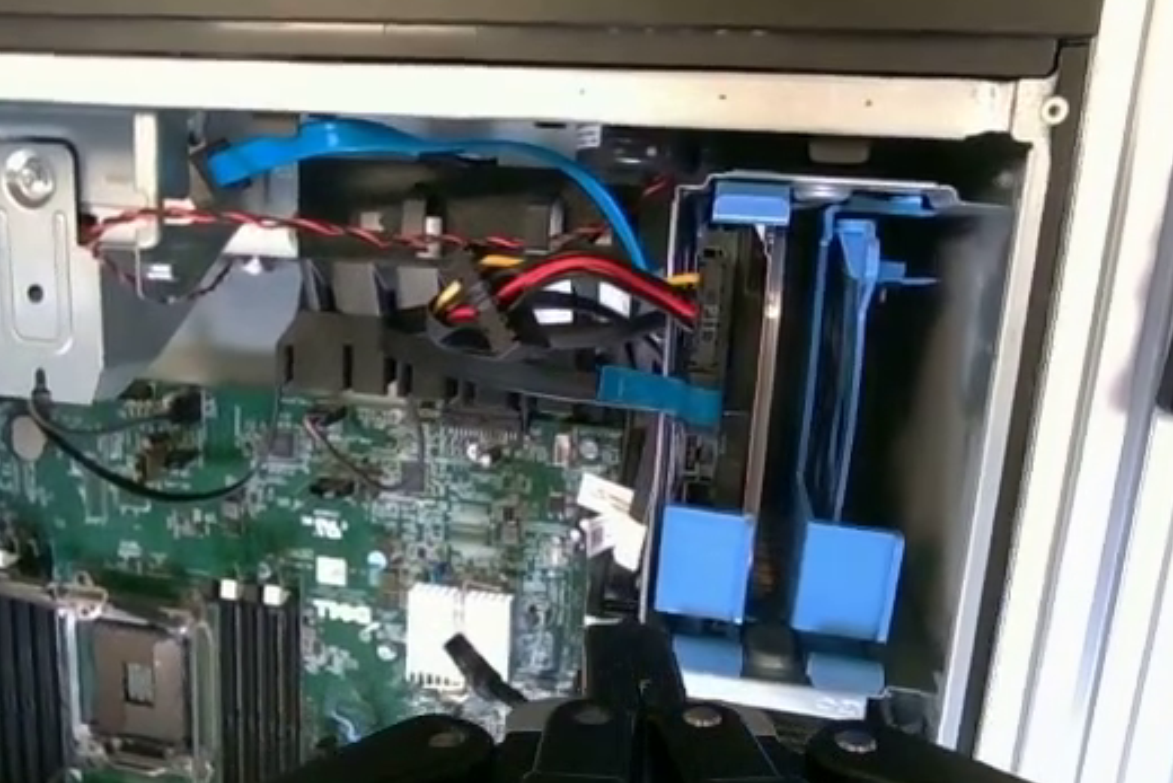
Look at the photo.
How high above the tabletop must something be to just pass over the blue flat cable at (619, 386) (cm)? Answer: It reaches 16.0 centimetres.
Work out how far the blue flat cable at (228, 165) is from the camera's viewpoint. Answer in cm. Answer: I'd say 22.0 centimetres.
